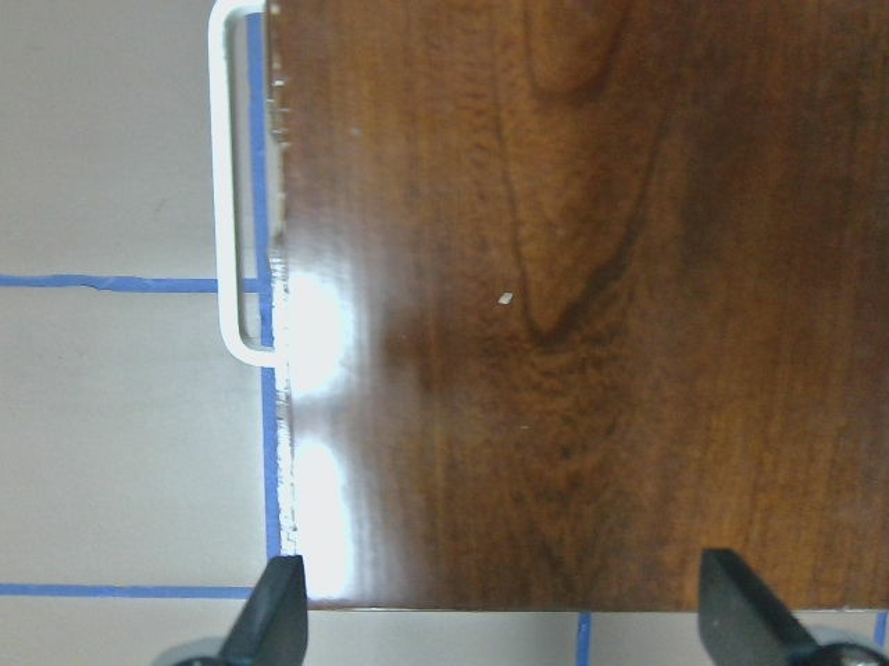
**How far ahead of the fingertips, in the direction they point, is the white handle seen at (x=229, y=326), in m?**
~0.15 meters.

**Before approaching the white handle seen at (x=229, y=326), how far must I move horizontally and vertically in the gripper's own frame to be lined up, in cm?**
12 centimeters to the left, then 5 centimeters up.

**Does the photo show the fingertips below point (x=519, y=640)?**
No.

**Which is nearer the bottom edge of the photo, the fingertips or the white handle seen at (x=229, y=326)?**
The fingertips.

